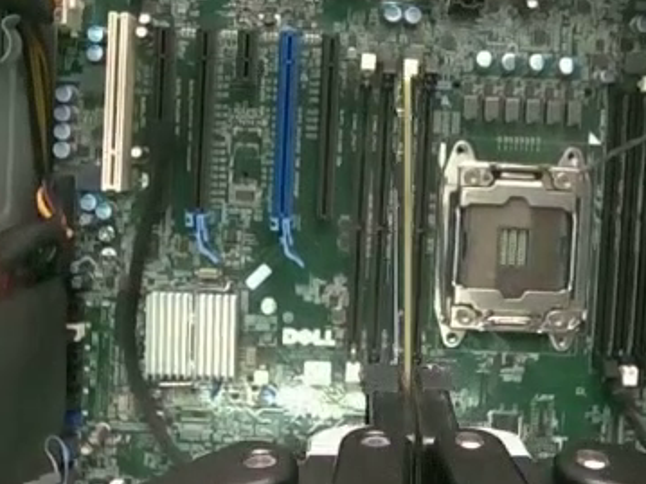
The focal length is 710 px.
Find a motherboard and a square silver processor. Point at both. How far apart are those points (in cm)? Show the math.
Motherboard: at (434, 153), depth ≈ 35.6 cm
Square silver processor: at (515, 231), depth ≈ 35.6 cm
Gap across the image ≈ 5.6 cm
Depth gap = 35.6 - 35.6 = 0.0 cm
Total distance = √(gap across the image² + depth gap²) = √(5.6² + 0.0²) = 5.6 cm
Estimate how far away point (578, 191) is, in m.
0.356
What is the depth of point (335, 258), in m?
0.357
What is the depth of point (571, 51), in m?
0.357
